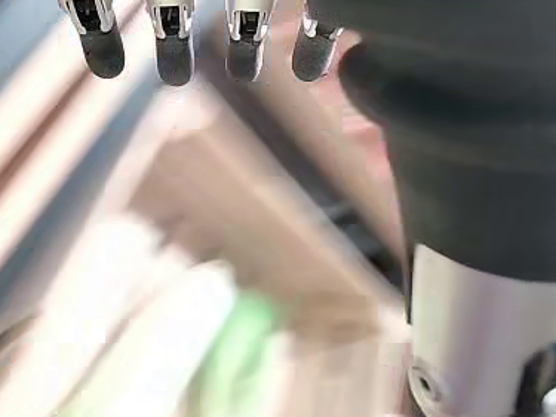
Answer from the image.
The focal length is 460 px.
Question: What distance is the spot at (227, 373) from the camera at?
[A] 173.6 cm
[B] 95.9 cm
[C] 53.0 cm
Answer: C

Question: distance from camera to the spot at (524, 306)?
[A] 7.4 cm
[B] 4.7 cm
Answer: A

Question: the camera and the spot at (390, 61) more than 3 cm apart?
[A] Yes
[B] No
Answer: A

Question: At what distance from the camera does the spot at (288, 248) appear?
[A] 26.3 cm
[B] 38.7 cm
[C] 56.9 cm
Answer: C

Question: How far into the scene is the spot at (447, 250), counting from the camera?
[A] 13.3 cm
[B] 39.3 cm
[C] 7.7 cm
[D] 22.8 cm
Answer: C

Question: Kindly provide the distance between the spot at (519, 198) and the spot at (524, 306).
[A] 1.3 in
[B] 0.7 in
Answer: B

